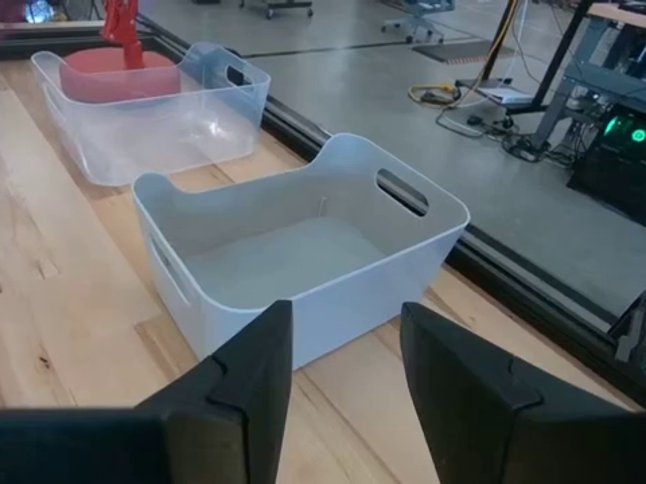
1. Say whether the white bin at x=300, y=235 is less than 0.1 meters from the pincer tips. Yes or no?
no
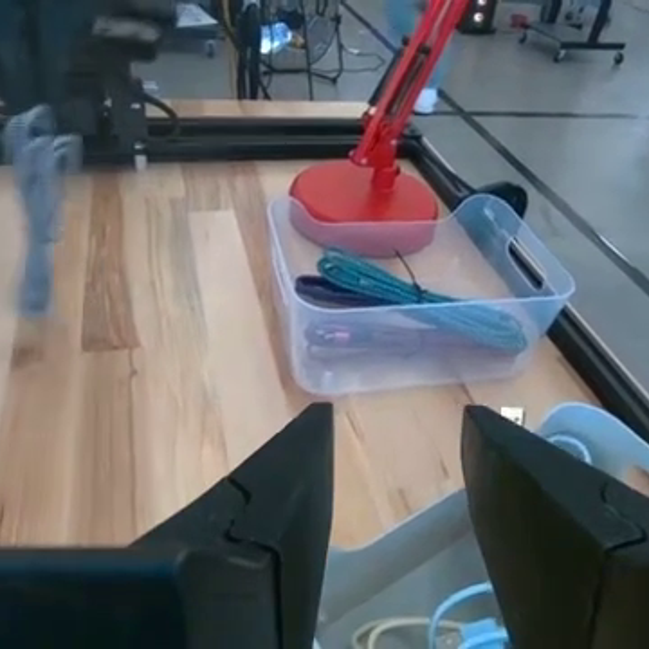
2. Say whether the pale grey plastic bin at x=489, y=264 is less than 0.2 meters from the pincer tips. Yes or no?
no
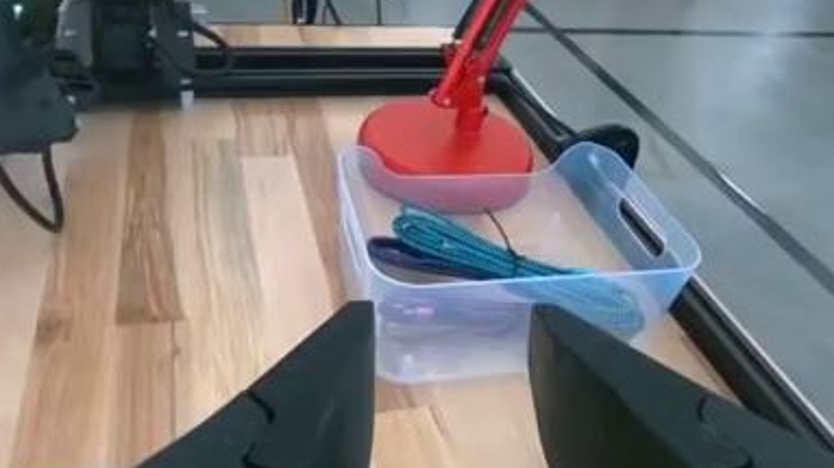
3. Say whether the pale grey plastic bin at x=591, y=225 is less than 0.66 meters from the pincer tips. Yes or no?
yes
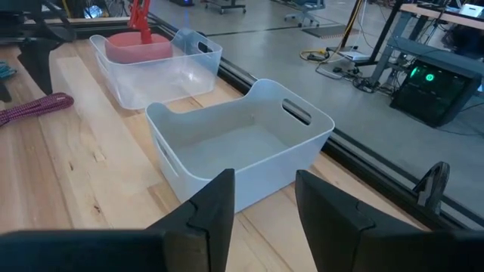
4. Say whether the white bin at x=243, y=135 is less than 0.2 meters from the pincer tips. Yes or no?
no
